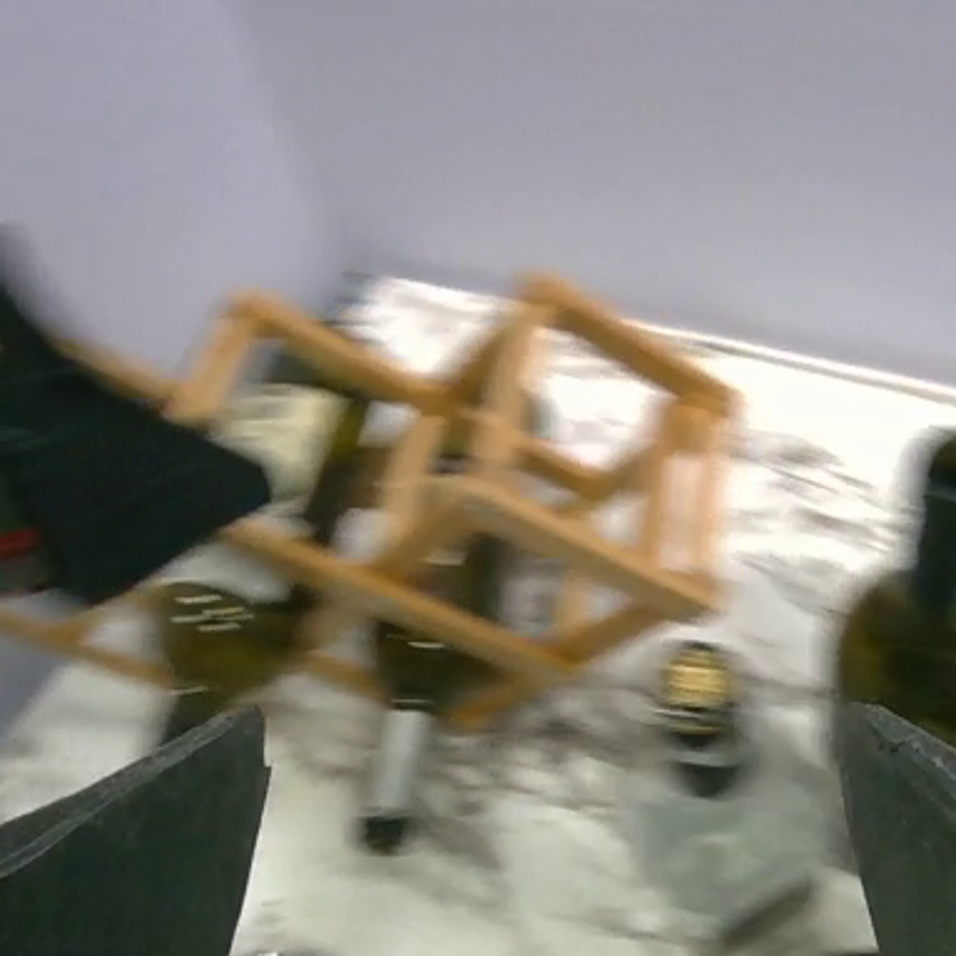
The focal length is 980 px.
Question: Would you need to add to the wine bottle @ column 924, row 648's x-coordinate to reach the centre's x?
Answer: No.

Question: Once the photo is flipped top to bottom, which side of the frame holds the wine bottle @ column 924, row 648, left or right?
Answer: Right.

